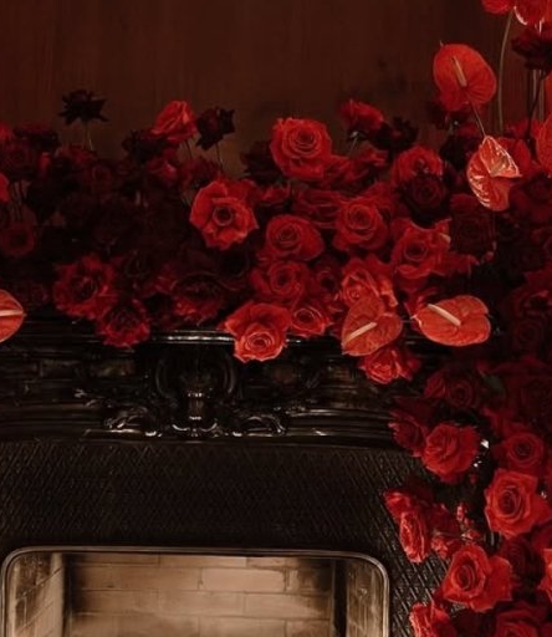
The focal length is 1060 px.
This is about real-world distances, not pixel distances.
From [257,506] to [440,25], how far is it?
1251mm

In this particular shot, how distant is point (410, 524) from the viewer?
213cm

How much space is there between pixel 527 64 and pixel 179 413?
1010 mm

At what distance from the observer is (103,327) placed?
6.93 ft

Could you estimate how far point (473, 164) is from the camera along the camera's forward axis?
210 centimetres

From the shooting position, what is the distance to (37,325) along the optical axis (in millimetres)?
2267

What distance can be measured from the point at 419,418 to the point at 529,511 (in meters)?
0.33

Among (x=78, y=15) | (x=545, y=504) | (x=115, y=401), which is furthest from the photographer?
(x=78, y=15)

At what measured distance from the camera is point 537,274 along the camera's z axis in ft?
6.83

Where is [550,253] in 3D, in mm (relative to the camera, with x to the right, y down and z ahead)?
(519, -116, 2103)

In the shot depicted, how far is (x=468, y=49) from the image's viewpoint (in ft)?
7.16

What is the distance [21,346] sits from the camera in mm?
2283

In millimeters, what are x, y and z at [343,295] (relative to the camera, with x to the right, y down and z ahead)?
(127, -39, 2062)

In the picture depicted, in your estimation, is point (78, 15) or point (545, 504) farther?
point (78, 15)

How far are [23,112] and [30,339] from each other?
2.21ft

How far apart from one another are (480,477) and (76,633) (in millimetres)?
1366

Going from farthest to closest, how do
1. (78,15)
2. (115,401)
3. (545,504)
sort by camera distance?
(78,15), (115,401), (545,504)

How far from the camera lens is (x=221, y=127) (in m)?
2.22

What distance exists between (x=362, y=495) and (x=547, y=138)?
0.94 meters

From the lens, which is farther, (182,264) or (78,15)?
(78,15)

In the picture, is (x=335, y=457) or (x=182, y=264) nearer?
(x=182, y=264)

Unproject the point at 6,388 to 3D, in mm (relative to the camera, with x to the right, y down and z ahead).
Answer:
(-602, 156, 2326)

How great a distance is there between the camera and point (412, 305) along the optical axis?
2.06 m
